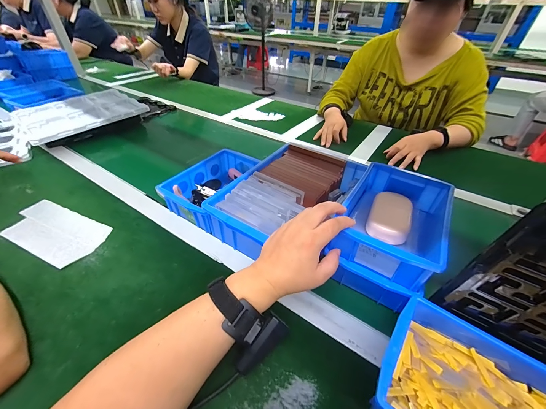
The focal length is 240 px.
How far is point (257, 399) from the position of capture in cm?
26.1

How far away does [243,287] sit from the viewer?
259 mm

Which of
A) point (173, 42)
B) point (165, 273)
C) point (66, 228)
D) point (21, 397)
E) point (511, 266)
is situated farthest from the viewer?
point (173, 42)

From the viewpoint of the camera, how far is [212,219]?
1.338ft

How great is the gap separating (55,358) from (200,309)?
20.5 cm

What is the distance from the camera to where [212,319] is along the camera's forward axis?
240mm

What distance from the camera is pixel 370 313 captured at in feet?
1.199

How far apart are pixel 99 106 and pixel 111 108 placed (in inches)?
1.52

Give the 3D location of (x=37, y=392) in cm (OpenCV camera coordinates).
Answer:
(-26.1, 20.9, 26.2)

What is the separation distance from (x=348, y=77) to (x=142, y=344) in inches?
39.58

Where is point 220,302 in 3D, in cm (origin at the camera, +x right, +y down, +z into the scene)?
(-5.6, 10.4, 25.0)

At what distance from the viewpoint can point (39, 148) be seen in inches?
26.79

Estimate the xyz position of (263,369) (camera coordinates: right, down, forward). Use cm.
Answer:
(-1.2, 19.7, 28.2)

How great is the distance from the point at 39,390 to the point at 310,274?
329 mm

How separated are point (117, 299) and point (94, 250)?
0.125 metres

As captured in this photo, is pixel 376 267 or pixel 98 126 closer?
pixel 376 267

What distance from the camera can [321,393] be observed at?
26.5cm

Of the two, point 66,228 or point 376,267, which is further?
point 66,228

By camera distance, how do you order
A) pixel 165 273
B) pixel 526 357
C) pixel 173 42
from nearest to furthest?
pixel 526 357
pixel 165 273
pixel 173 42

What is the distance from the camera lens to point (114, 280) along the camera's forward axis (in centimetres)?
36.6

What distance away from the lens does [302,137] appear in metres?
0.765

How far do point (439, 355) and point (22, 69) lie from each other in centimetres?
182.7

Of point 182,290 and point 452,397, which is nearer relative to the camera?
point 452,397
